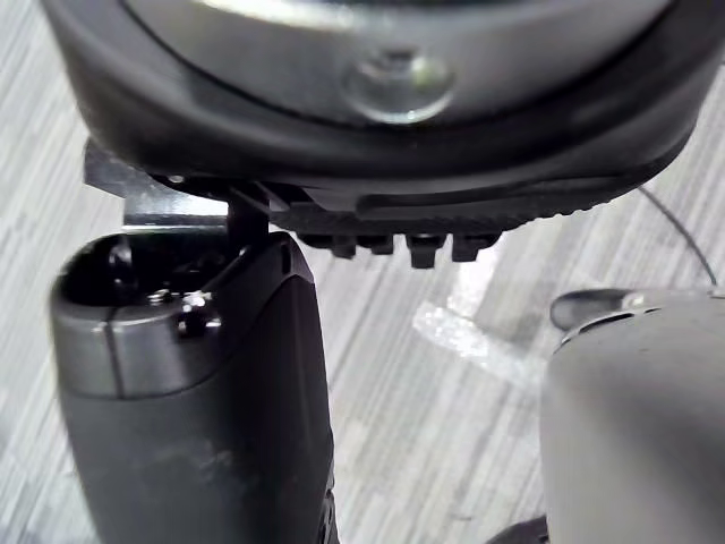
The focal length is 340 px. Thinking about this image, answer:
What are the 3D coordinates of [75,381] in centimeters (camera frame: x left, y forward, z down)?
(4.3, 4.9, 1.5)

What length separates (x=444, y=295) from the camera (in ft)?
1.92

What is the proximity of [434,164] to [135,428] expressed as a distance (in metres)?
0.06

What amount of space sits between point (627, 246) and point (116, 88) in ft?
2.22

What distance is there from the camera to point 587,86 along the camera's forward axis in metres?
0.05

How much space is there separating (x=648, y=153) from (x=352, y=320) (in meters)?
0.56

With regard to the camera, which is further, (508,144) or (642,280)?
(642,280)

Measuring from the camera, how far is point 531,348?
56.8 cm

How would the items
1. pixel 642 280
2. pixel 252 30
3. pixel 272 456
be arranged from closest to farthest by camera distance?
pixel 252 30, pixel 272 456, pixel 642 280

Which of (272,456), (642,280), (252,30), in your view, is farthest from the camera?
(642,280)

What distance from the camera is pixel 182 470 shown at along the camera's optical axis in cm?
5.3

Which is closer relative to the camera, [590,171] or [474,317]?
[590,171]

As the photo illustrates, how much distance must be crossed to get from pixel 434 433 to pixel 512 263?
0.32 meters

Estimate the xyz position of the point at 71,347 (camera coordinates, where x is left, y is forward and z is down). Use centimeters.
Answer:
(4.2, 4.8, 1.0)

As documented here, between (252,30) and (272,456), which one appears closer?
(252,30)

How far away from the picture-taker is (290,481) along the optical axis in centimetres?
7.0

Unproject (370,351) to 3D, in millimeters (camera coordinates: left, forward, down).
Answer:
(-2, 598, 132)

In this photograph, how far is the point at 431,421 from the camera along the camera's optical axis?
0.59 meters

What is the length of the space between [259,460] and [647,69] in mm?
85

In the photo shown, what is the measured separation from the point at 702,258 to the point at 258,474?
0.73 meters

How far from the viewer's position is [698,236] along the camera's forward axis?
1.770 feet

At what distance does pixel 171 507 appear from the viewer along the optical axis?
55mm

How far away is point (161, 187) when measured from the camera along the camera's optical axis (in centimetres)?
6.1
